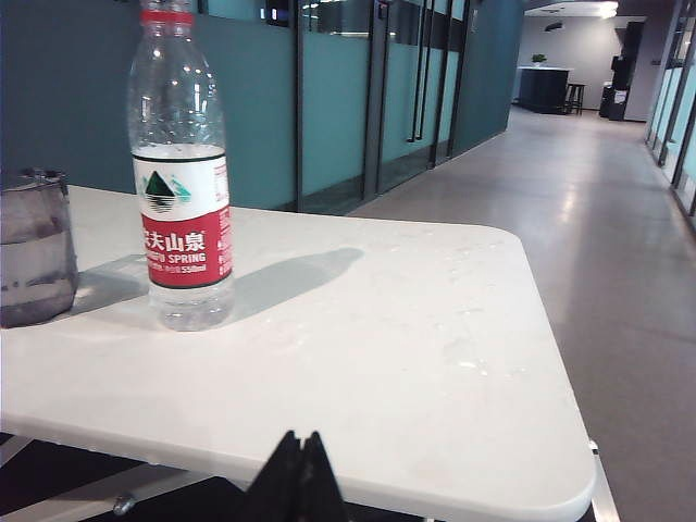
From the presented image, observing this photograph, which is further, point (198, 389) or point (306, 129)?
point (306, 129)

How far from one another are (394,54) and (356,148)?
0.845 meters

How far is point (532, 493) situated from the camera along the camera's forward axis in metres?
0.240

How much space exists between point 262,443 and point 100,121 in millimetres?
1720

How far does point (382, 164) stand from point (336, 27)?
1219 millimetres

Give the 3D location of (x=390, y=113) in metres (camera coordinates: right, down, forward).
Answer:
(0.291, -1.157, 3.926)

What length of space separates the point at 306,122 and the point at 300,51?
1.241 feet

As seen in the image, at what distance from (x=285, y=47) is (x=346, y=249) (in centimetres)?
228.3

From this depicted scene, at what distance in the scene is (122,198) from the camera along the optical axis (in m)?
0.701

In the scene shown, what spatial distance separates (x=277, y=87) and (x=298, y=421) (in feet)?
8.164

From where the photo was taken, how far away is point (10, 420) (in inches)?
10.87

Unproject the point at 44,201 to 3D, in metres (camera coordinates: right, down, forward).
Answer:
(-0.216, -0.040, 0.345)

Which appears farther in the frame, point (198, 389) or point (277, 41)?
point (277, 41)

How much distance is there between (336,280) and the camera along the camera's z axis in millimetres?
467

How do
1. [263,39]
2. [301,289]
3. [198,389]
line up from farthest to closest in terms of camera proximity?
1. [263,39]
2. [301,289]
3. [198,389]

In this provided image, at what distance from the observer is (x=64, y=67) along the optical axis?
60.11 inches

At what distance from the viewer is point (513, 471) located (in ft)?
0.826

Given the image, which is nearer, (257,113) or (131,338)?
(131,338)

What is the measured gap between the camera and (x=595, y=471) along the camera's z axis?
0.254 metres

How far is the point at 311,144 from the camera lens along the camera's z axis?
2.955 metres

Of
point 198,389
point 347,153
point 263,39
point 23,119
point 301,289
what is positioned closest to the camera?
point 198,389

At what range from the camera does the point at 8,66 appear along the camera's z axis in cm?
137.9

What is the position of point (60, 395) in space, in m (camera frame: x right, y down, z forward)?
(-0.173, 0.080, 0.293)
